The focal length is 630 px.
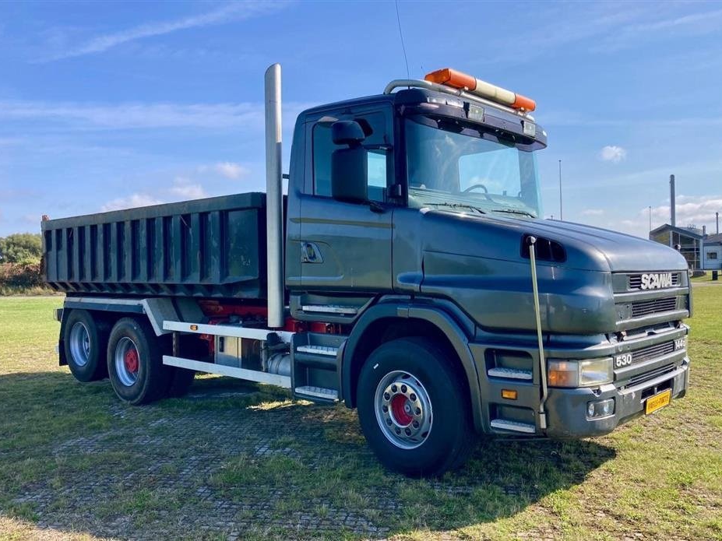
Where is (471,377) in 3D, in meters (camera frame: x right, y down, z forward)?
(0.78, 0.76, 4.43)

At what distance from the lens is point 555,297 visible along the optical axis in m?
4.13

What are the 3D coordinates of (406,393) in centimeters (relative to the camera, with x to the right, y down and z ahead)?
(35, 95, 485)

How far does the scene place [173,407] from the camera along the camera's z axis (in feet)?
25.2

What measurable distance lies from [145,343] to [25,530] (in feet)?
12.3

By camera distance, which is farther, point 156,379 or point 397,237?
point 156,379

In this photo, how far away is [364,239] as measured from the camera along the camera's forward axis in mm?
5156

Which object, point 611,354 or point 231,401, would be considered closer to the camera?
point 611,354

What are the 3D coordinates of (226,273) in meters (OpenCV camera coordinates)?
(-1.41, 0.03, 6.61)

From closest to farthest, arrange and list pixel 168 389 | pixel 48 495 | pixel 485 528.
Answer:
pixel 485 528 < pixel 48 495 < pixel 168 389

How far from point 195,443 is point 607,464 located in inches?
147

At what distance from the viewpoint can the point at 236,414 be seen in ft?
23.8

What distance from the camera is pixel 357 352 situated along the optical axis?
5278mm

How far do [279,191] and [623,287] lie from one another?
3189 millimetres

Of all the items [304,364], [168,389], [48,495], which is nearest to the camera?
[48,495]

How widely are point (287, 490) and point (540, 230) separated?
269 cm

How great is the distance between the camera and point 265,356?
21.0 ft

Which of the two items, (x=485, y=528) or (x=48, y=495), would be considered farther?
(x=48, y=495)

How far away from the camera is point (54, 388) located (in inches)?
356

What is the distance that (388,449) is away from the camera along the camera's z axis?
195 inches

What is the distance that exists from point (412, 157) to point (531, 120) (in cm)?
168

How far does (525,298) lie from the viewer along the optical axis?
422cm

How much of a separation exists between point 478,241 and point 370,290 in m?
1.08
